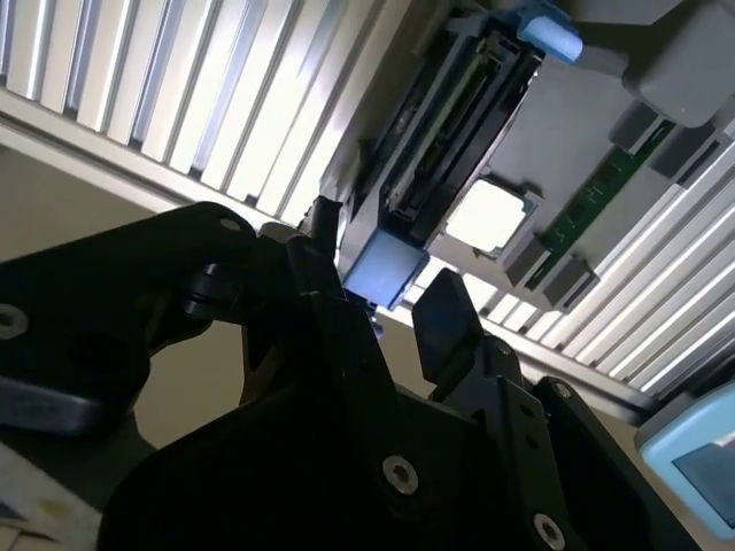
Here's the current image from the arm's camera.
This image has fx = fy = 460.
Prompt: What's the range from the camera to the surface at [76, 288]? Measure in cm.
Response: Approximately 7.4 centimeters

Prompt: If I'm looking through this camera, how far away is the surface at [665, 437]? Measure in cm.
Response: Approximately 38.8 centimeters

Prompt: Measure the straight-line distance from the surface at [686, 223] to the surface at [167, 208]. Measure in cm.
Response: Approximately 36.9 centimeters

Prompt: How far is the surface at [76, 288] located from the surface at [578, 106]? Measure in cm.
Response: Approximately 28.7 centimeters

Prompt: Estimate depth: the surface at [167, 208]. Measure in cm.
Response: Approximately 32.1 centimeters

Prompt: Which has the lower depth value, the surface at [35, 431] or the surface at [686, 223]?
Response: The surface at [35, 431]

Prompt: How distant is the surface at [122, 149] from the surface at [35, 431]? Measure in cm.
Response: Approximately 28.3 centimeters

